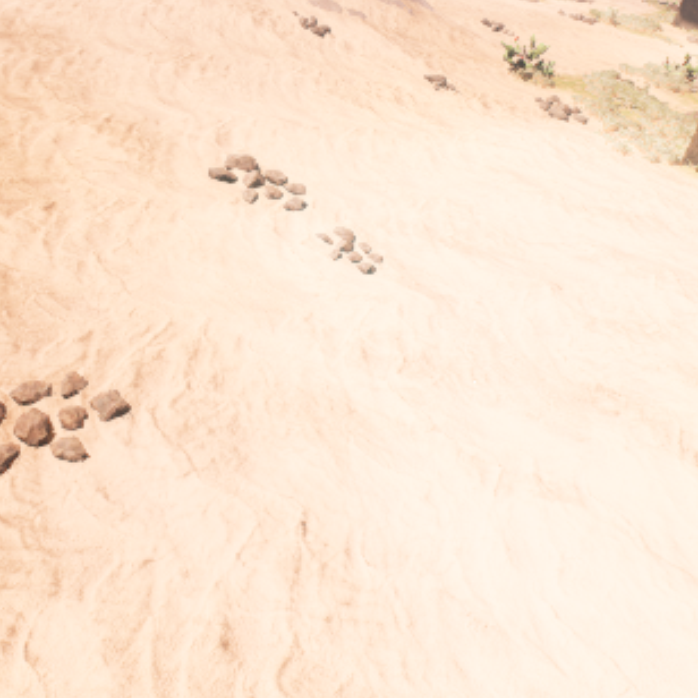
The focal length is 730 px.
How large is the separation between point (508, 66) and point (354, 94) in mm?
4222

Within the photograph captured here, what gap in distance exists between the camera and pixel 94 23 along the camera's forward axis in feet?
24.0

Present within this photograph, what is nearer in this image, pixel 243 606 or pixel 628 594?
pixel 243 606

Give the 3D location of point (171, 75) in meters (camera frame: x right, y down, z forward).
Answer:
(-1.82, -2.80, 6.90)

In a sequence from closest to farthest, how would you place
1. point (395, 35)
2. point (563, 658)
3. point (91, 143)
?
point (563, 658), point (91, 143), point (395, 35)

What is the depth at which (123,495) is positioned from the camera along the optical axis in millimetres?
3291

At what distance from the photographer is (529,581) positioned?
359 centimetres

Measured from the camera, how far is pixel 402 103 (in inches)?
336

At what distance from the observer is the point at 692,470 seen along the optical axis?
14.6 ft

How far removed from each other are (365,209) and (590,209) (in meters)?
2.49

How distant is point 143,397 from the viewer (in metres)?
3.74

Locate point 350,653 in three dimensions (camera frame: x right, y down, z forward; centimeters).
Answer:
(-2, 112, 304)

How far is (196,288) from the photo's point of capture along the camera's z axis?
454cm

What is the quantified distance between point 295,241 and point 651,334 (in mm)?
2683

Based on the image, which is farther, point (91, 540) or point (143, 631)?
point (91, 540)

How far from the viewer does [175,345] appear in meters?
4.06

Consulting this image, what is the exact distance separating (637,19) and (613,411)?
16.3 meters

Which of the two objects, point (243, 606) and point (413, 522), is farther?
point (413, 522)

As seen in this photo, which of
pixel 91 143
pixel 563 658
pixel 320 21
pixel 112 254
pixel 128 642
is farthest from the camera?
pixel 320 21

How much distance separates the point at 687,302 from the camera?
6.09m

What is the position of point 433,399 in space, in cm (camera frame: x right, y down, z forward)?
(47, 25, 439)

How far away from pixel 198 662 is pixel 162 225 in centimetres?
302

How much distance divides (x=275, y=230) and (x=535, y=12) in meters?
13.5
